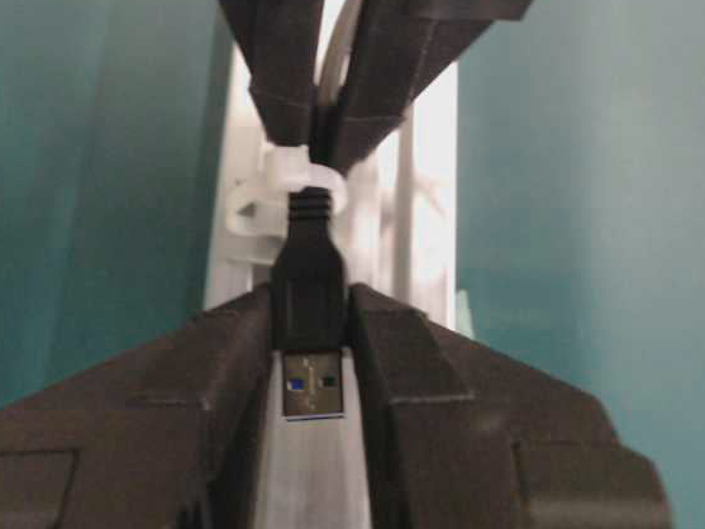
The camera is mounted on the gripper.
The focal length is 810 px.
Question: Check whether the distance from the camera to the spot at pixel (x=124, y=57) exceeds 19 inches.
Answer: Nope.

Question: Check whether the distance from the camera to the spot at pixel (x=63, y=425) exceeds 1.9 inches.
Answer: Yep.

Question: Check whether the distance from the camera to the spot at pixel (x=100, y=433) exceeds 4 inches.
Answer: Nope.

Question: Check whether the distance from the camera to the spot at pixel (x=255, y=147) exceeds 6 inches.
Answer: Yep.

